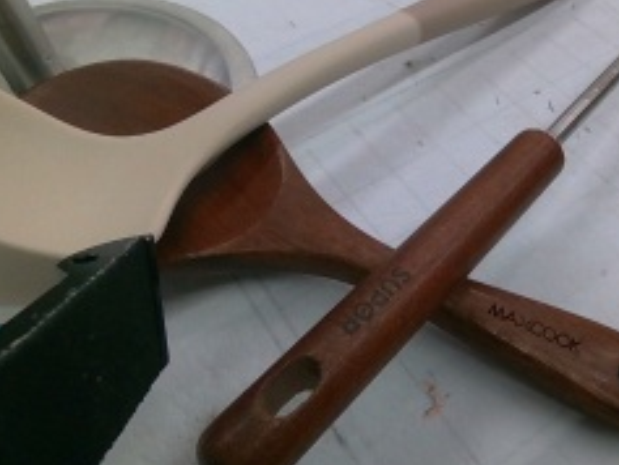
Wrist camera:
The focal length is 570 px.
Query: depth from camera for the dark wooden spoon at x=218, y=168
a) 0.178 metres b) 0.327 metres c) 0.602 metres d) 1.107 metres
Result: a
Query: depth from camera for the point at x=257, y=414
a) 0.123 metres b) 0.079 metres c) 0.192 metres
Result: a
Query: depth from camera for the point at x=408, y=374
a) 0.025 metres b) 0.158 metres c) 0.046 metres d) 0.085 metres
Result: b
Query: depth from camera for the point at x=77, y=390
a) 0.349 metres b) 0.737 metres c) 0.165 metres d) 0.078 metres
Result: d
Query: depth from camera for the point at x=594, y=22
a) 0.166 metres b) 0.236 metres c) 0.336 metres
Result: b
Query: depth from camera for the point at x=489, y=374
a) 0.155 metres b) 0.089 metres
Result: a
